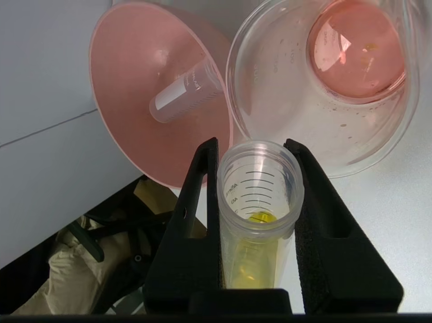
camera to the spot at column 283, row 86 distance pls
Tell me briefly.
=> 23.9 cm, roughly.
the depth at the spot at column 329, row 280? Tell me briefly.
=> I'd estimate 6.6 cm.
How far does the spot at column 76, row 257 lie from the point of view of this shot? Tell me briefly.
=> Close to 93.9 cm.
